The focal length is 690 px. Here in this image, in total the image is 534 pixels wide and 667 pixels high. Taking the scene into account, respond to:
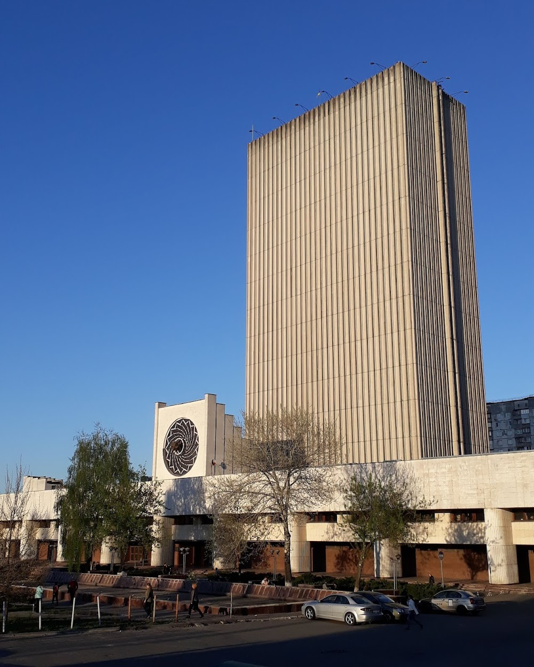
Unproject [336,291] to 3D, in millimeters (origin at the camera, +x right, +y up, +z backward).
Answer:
(7668, 4708, -76250)

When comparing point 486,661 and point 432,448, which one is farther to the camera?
point 432,448

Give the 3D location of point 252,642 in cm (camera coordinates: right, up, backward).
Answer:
(-49, -1080, -2403)

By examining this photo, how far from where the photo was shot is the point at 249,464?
153 feet

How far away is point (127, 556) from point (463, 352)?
142 ft

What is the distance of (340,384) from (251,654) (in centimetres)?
5331

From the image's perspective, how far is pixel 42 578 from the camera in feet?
114

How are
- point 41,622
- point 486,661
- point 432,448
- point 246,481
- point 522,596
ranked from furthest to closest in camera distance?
point 432,448
point 246,481
point 522,596
point 41,622
point 486,661

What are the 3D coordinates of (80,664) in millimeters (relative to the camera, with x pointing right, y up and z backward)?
(-5383, -9569, -19891)

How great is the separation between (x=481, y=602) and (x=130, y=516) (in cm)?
3190

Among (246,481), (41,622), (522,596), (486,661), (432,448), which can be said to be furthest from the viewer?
(432,448)

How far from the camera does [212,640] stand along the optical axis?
24.6 metres

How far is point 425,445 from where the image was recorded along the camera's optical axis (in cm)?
6519

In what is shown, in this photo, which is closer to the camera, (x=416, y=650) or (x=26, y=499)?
(x=416, y=650)

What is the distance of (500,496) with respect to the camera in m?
45.7

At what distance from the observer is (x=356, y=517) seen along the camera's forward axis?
4188cm

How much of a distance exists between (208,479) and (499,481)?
2940cm

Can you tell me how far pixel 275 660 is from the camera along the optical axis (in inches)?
794

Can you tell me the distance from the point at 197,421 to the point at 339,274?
2245 cm

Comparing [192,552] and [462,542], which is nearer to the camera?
[462,542]

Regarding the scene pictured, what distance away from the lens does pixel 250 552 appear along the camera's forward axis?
59.4 meters

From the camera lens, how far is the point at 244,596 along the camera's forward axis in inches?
1615

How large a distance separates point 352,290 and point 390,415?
14631 millimetres
